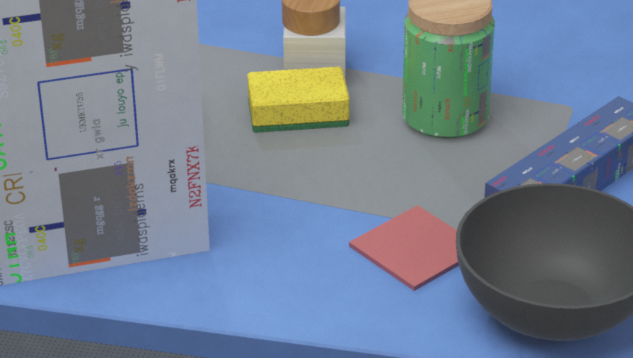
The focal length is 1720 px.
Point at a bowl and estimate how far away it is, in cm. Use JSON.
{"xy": [550, 259], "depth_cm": 135.4}
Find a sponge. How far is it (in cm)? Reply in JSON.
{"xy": [298, 99], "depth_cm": 151.0}
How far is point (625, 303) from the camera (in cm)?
123.5
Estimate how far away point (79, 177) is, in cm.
131.0
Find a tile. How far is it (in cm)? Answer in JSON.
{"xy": [410, 247], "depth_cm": 137.6}
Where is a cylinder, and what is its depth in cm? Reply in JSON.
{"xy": [310, 16], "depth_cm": 153.8}
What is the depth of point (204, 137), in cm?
151.7
